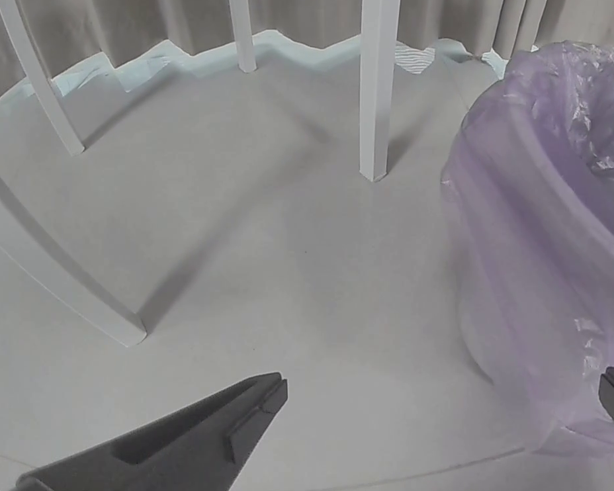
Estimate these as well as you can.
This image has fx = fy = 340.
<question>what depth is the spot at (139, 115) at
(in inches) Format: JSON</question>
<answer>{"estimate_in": 23.1}</answer>
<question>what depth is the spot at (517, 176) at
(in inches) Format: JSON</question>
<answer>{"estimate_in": 4.5}</answer>
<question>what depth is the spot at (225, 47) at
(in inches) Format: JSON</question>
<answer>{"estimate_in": 27.2}</answer>
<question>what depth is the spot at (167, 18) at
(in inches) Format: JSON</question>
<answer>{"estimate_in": 25.0}</answer>
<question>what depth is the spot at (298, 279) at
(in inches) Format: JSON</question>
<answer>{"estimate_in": 14.5}</answer>
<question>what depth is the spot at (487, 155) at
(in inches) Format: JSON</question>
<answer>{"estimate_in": 5.2}</answer>
